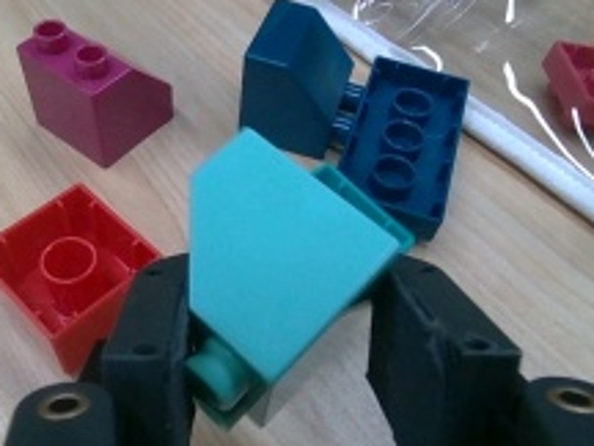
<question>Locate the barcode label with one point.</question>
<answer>No barcode label in view, so I can't say.</answer>
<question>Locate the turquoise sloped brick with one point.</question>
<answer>(279,260)</answer>
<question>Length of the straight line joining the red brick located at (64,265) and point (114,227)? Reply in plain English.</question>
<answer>It's about 16 mm.</answer>
